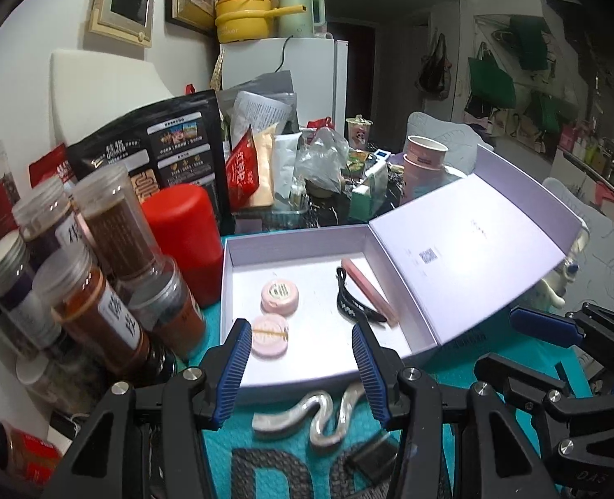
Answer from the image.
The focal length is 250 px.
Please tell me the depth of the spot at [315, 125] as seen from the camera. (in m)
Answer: 0.827 meters
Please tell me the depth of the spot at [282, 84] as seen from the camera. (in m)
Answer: 0.515 meters
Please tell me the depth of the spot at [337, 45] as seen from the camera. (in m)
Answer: 0.767 meters
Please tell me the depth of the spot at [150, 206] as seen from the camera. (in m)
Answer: 0.258 meters
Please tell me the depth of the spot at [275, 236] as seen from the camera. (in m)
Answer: 0.374 meters
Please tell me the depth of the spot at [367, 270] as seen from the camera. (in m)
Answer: 0.394 meters
